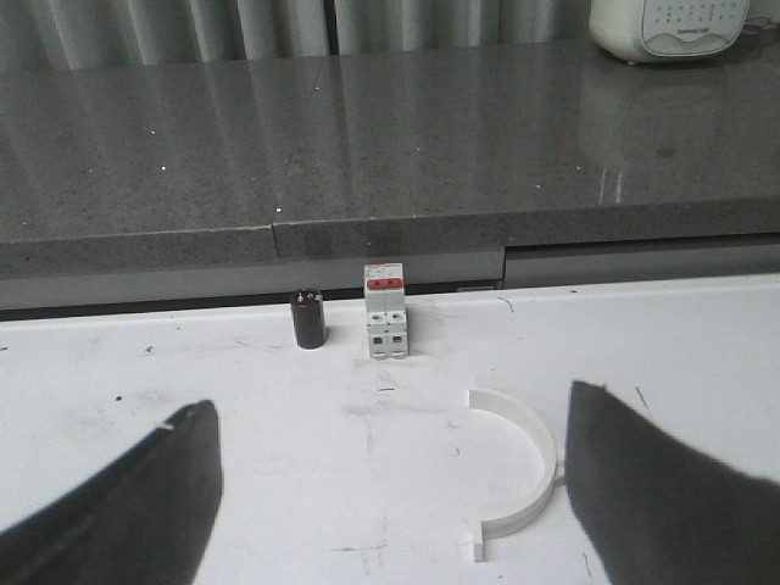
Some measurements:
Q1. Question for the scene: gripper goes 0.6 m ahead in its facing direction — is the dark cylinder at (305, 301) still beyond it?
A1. nope

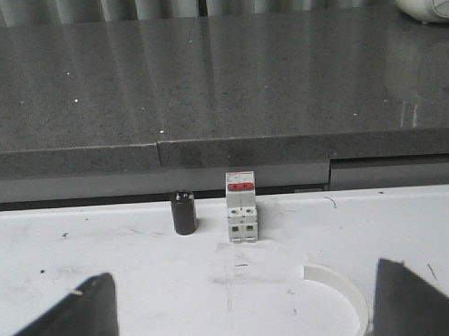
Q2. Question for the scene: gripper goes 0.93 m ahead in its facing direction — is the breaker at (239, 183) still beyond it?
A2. nope

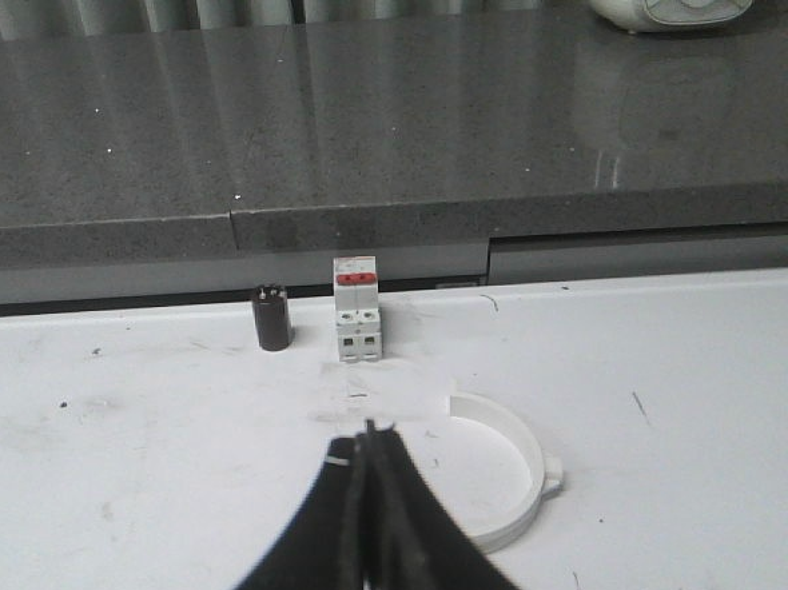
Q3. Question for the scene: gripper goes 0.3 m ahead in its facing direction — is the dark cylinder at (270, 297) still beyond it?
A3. yep

